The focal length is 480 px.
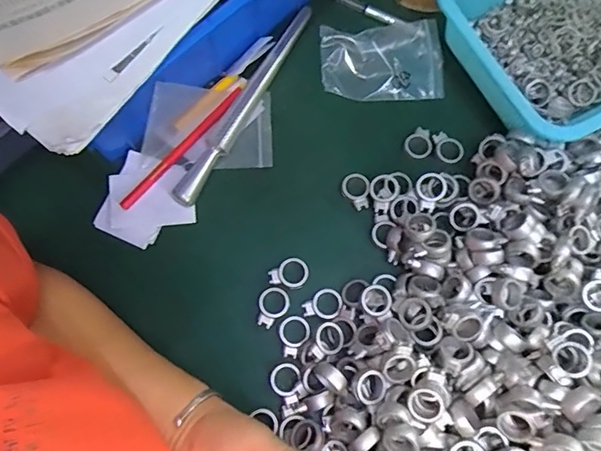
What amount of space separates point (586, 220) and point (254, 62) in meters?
0.340

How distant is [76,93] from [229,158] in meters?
0.141

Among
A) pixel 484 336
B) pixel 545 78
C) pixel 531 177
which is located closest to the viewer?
pixel 484 336

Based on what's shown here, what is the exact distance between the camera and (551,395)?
339 millimetres

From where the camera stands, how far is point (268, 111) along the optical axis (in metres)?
0.473

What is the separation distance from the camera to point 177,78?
0.427 meters

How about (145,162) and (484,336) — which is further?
(145,162)

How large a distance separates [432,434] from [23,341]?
0.907 feet

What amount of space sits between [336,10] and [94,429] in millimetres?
460

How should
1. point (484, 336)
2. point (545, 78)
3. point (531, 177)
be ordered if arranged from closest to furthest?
point (484, 336) → point (531, 177) → point (545, 78)

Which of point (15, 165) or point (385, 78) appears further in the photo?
point (385, 78)

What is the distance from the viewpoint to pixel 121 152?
1.508ft

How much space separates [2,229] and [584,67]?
21.00 inches

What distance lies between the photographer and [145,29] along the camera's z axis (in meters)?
0.395

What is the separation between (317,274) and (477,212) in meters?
0.151

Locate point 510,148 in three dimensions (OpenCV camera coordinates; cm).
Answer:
(18.5, -6.8, 42.0)

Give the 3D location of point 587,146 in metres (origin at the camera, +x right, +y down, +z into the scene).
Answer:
(0.269, -0.074, 0.448)

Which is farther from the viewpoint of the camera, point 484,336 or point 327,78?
point 327,78

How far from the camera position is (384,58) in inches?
18.73

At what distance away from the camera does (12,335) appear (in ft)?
0.771

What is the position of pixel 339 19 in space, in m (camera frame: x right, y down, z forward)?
(0.042, -0.225, 0.521)

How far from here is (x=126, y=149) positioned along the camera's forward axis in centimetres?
45.9

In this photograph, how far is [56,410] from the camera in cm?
22.8
